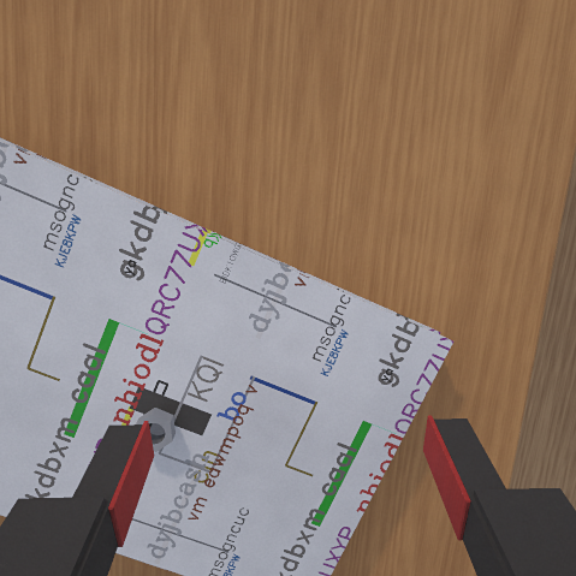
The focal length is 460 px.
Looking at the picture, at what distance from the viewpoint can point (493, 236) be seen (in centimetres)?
18.4

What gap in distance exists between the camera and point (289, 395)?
175 mm

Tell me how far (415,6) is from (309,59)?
0.042m

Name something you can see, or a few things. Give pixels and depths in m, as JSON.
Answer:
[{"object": "nut", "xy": [162, 421], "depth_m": 0.167}, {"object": "book", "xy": [183, 342], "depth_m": 0.169}]

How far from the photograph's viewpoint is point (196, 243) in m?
0.164

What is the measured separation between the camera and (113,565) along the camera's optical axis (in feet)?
0.650

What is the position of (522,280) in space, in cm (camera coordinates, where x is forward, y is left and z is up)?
(18.8, -9.5, 0.3)

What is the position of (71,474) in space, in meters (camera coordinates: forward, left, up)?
(0.175, 0.083, -0.071)

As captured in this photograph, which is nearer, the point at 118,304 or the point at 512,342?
the point at 118,304

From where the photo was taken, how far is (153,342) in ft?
0.554

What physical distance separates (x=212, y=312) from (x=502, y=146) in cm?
12.6

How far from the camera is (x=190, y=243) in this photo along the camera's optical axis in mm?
164

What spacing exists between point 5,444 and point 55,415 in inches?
0.88

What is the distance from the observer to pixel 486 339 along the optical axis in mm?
192

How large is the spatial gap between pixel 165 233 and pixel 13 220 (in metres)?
0.051

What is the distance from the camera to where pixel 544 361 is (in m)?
0.901

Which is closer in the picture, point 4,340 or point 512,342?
point 4,340
